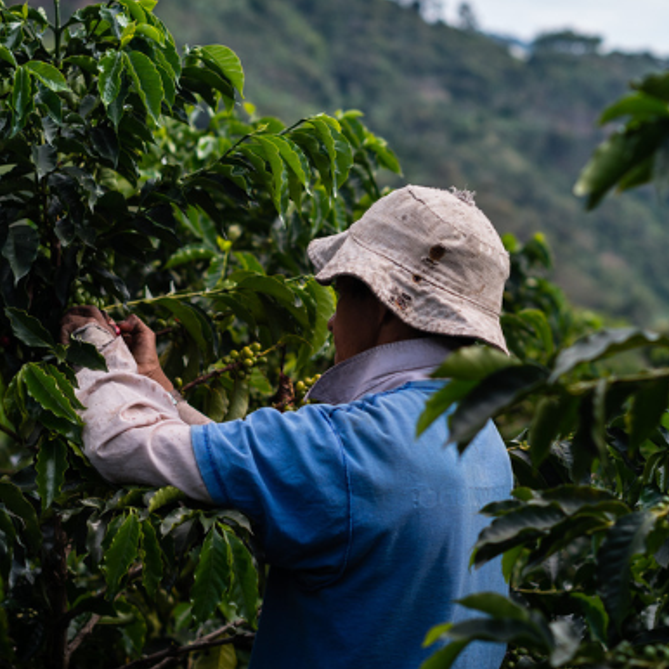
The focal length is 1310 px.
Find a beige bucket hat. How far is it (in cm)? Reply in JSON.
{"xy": [425, 262], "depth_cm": 173.5}
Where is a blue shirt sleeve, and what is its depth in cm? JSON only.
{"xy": [283, 486], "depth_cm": 156.8}
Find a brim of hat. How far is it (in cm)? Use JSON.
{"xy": [404, 292], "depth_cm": 171.9}
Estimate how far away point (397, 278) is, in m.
1.725
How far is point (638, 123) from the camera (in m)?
1.123
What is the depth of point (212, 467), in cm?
156.3
